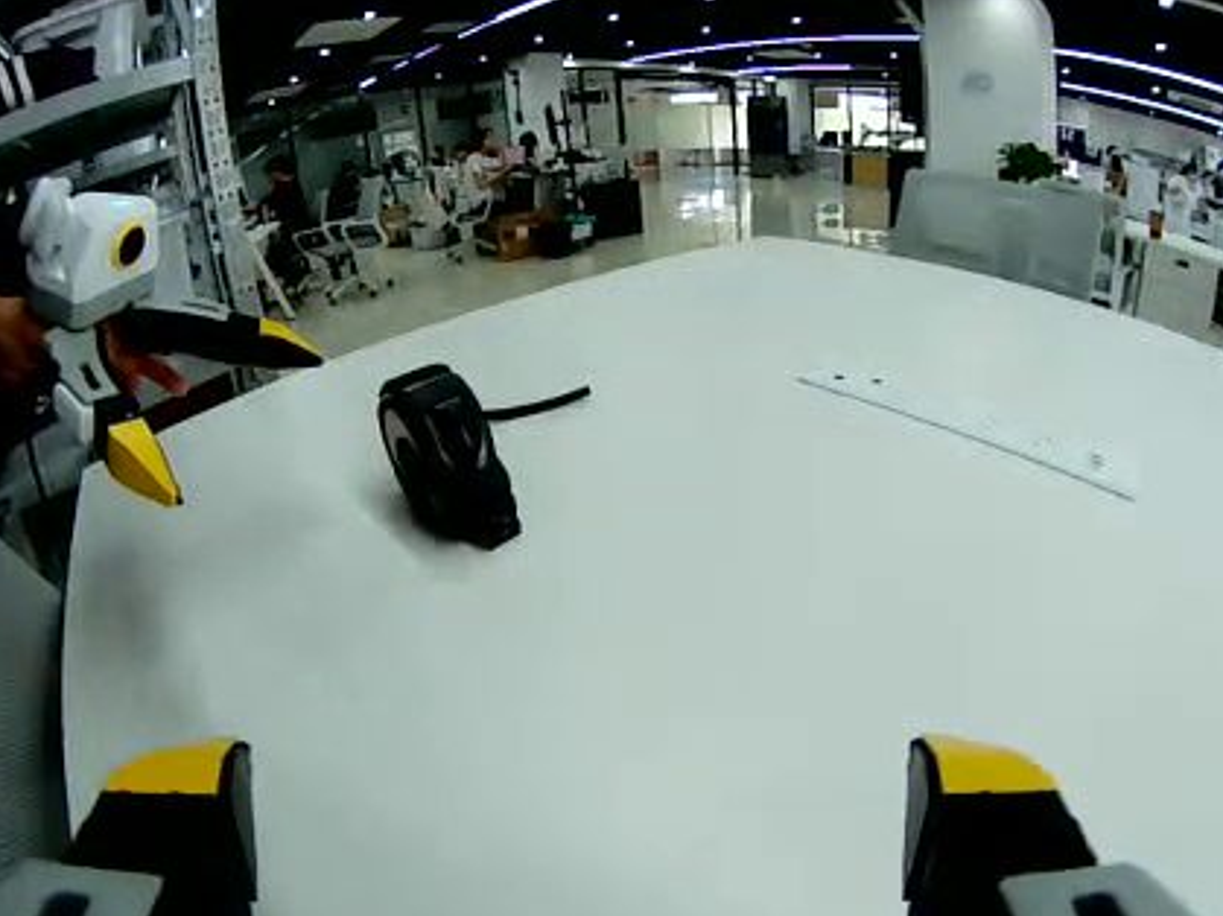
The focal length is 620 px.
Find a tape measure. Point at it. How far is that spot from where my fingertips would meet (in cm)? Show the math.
Where the fingertips would meet: pixel (604, 741), depth ≈ 12.5 cm
Tape measure: pixel (450, 453), depth ≈ 32.6 cm
Forward = object depth − fingertip depth = 32.6 − 12.5 = 20.1 cm
Right of the fingertips ≈ -7.7 cm
Down from the fingertips ≈ -6.5 cm
Total distance = √(forward² + right² + down²) = √(20.1² + (-7.7)² + (-6.5)²) = 22.5 cm
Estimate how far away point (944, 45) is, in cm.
389.0
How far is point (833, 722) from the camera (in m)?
0.215
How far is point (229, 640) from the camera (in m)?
0.280
